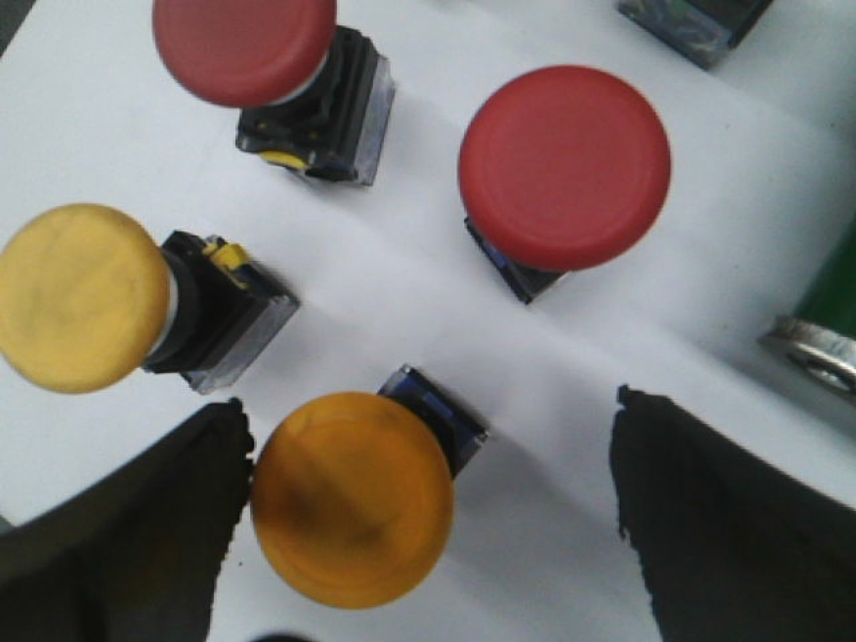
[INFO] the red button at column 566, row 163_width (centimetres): 3.7
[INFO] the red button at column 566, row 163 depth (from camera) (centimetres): 11.9
